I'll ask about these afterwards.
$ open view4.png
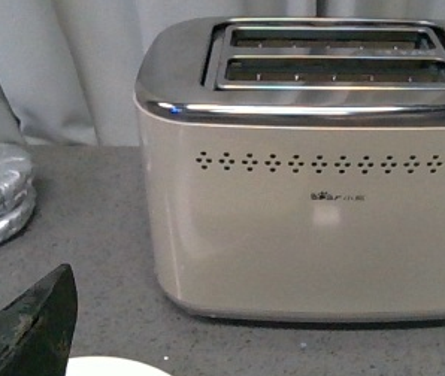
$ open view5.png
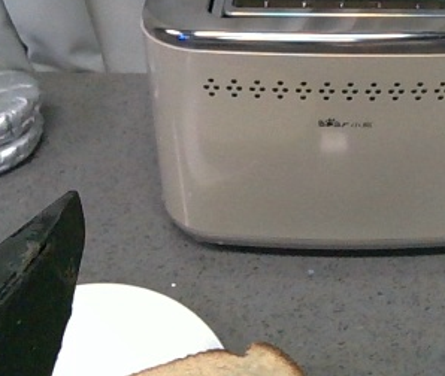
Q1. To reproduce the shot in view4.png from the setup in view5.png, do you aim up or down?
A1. up

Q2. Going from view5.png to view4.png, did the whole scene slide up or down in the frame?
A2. down

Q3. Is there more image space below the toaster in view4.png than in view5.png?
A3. no

